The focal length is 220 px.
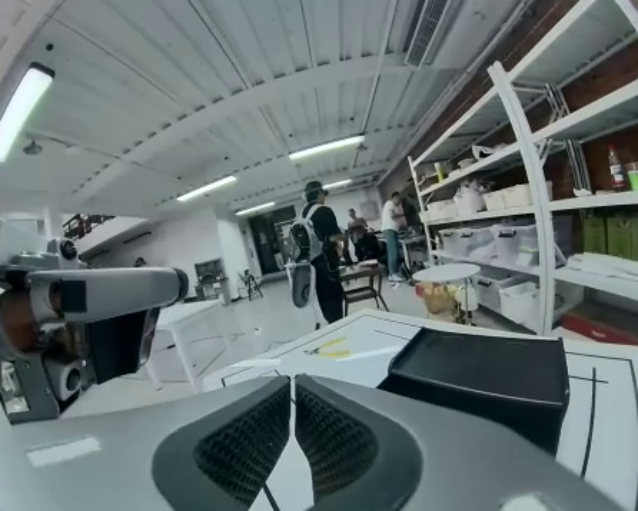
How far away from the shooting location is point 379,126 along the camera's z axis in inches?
146.66

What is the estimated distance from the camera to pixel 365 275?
2426 millimetres

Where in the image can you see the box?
[484, 381]

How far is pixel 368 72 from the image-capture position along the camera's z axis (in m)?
1.967

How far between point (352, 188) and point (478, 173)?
3.531 m

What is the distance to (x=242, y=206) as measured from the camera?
16.765ft

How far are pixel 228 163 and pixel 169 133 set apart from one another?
4.930 ft

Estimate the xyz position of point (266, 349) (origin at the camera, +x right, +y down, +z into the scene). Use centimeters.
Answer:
(-58.3, 108.6, 229.1)

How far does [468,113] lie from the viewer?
1.529m

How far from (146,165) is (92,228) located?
148.02 inches

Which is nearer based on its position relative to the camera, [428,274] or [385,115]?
[428,274]

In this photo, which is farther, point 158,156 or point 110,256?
point 110,256

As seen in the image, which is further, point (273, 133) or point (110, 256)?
point (110, 256)

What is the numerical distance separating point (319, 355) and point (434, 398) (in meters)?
0.319

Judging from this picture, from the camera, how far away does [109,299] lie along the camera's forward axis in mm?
89

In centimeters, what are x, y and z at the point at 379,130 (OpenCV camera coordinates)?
(120.3, -237.8, 384.6)

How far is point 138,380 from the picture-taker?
1768 mm

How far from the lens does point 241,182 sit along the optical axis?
4552 millimetres
